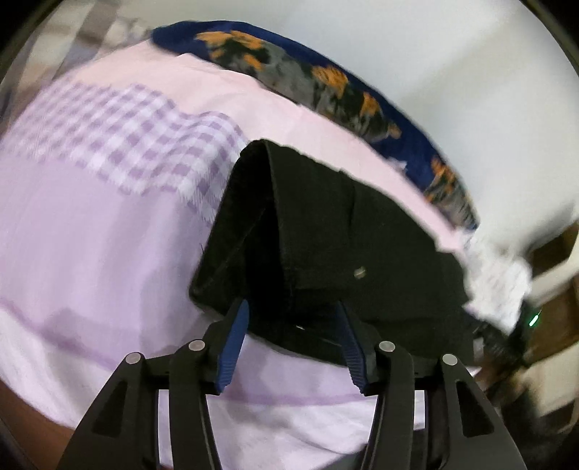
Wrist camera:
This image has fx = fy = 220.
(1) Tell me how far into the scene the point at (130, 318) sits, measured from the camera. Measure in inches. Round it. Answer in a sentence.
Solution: Measured from the camera, the point at (130, 318) is 5 in away.
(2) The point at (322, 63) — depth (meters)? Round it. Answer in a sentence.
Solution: From the lens, the point at (322, 63) is about 0.32 m away.
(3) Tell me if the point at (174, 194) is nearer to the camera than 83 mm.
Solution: no
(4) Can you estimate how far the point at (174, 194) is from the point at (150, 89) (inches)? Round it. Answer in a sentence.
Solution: distance from the point at (150, 89) to the point at (174, 194) is roughly 8 in
